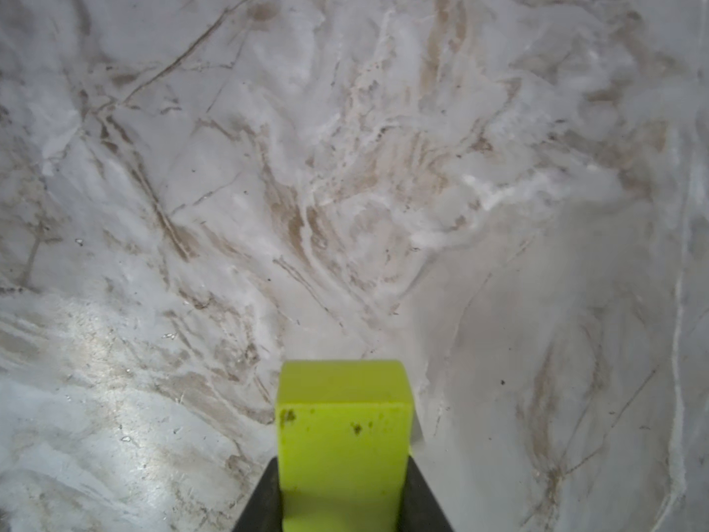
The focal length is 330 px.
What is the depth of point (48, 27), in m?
0.17
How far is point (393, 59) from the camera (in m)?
0.19
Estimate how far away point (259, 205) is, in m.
0.18
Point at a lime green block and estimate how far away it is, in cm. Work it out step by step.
Location: (344, 403)
Endpoints: (280, 472), (405, 471)
Size in pixels = sqrt((405 - 280)^2 + (472 - 471)^2) = 125 px
Actual size ≈ 2.9 cm
Distance = focal length * actual size / size in pixels = 330 * 2.9 / 125 = 7.7 cm
